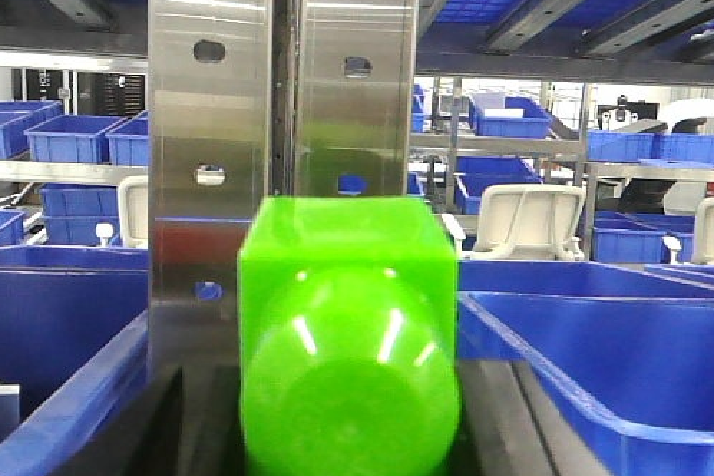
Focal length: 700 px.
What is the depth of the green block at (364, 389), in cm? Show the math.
Physical size ≈ 2.9 cm
Opposite edges: (241, 391), (457, 388)
Size in the image = √((457 - 241)² + (391 - 388)²) = 216 px
Depth = focal length × physical size / size in the image = 700 × 2.9 / 216 = 9.4 cm
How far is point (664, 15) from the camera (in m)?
0.81
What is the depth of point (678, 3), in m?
0.76
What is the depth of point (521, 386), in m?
0.10
